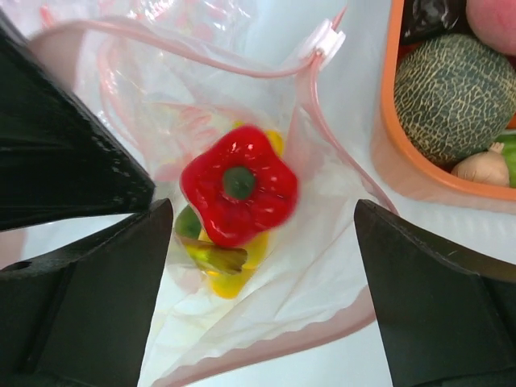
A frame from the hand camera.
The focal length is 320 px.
Prompt: Starting at the red pepper at pixel (239, 195) and applying the offset to the melon at pixel (452, 97) twice, on which side of the melon at pixel (452, 97) do you land, right or left?
Response: Right

Prompt: Sweeping the melon at pixel (452, 97) away from the red pepper at pixel (239, 195) means moving it which way in the image, left or right?
Response: Right

Prompt: If air were blown at the orange tub at pixel (389, 80) from the outside inward toward the photo's middle, which way would the orange tub at pixel (389, 80) be pushed, left or right?
Response: Left

Prompt: Cropping away the upper part of the picture bit by bit, which of the melon at pixel (452, 97) or the red pepper at pixel (239, 195) is the last to remain?
Response: The red pepper

